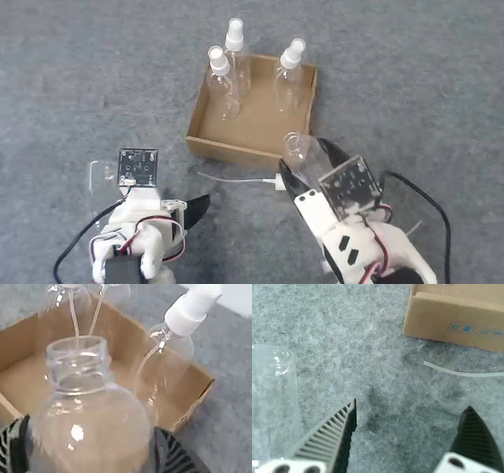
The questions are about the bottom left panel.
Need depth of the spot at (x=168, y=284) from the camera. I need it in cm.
50.8 cm.
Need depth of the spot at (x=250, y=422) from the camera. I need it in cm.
It's about 36.7 cm away.
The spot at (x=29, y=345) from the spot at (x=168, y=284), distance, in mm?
About 247 mm apart.
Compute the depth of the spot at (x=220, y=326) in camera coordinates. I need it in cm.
Looks like 46.7 cm.
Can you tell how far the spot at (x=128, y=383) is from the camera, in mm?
It's about 361 mm away.
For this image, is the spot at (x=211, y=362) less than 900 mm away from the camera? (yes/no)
Yes
